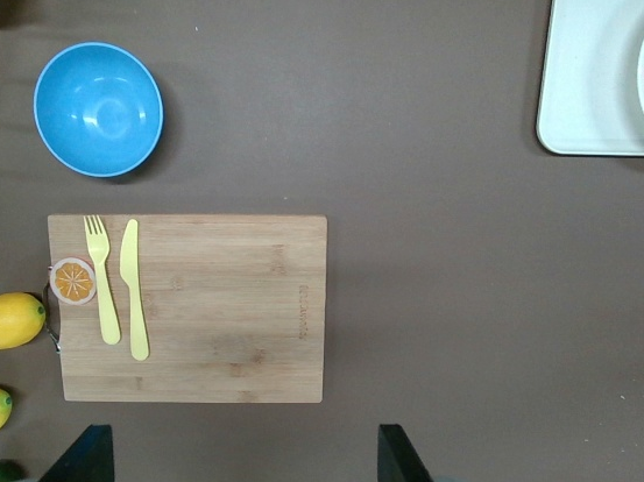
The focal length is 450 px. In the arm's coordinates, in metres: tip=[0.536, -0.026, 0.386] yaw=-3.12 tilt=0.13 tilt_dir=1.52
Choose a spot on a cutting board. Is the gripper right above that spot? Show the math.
Cutting board: pixel (233, 283)
Going straight down, the gripper lands at: (269, 246)
Error right in the image ~ -0.044 m
Error up in the image ~ -0.043 m
Image right, in the arm's axes = (cos(yaw), sin(yaw)) = (cos(-3.12), sin(-3.12)) = (-1.000, -0.022)
Image up, in the arm's axes = (-sin(yaw), cos(yaw)) = (0.022, -1.000)
Move = error right * image right + error up * image up = -0.044 * (-1.000, -0.022) + (-0.043) * (0.022, -1.000) = (0.043, 0.044) m
New position = tip + move = (0.536, -0.026) + (0.043, 0.044) = (0.579, 0.018) m
Distance to move = sqrt(0.043**2 + 0.044**2) = 0.062 m
Lined up (within 0.02 m)? 0.062 >= 0.02, so no
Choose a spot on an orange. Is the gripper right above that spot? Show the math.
Orange: pixel (70, 277)
Going straight down, the gripper lands at: (269, 246)
Error right in the image ~ -0.239 m
Error up in the image ~ -0.031 m
Image right, in the arm's axes = (cos(yaw), sin(yaw)) = (cos(-3.12), sin(-3.12)) = (-1.000, -0.022)
Image up, in the arm's axes = (-sin(yaw), cos(yaw)) = (0.022, -1.000)
Move = error right * image right + error up * image up = -0.239 * (-1.000, -0.022) + (-0.031) * (0.022, -1.000) = (0.238, 0.036) m
New position = tip + move = (0.536, -0.026) + (0.238, 0.036) = (0.774, 0.010) m
Distance to move = sqrt(0.238**2 + 0.036**2) = 0.241 m
Lined up (within 0.02 m)? 0.241 >= 0.02, so no
